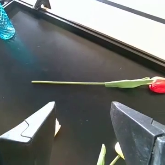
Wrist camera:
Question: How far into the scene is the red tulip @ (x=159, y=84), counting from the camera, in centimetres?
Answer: Along the camera's viewing axis, the red tulip @ (x=159, y=84) is 34.4cm out.

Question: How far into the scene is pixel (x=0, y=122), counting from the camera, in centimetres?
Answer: Along the camera's viewing axis, pixel (x=0, y=122) is 33.4cm out.

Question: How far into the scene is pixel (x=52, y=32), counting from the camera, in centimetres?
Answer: Along the camera's viewing axis, pixel (x=52, y=32) is 47.0cm out.

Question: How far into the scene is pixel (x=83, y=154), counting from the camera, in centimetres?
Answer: Along the camera's viewing axis, pixel (x=83, y=154) is 29.9cm out.

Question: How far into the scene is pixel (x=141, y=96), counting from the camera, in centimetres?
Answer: Along the camera's viewing axis, pixel (x=141, y=96) is 35.5cm out.

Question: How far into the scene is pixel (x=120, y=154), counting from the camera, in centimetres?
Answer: Along the camera's viewing axis, pixel (x=120, y=154) is 29.2cm out.

